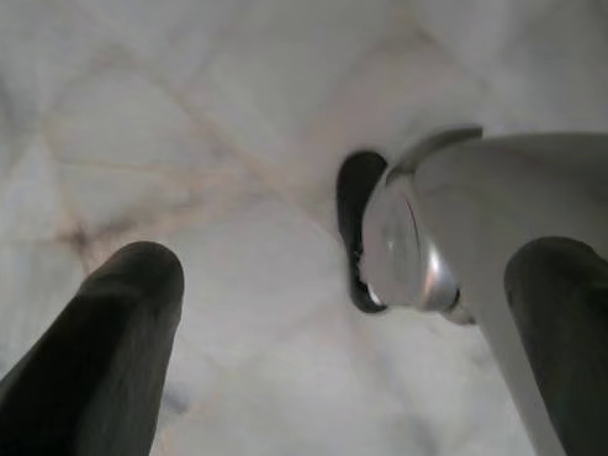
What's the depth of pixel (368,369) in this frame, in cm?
62.1cm
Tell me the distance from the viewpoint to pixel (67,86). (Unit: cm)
58.4cm
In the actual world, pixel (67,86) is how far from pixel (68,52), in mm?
39mm
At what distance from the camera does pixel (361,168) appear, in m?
0.572m
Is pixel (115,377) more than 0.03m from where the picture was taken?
yes
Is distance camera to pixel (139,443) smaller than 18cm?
yes
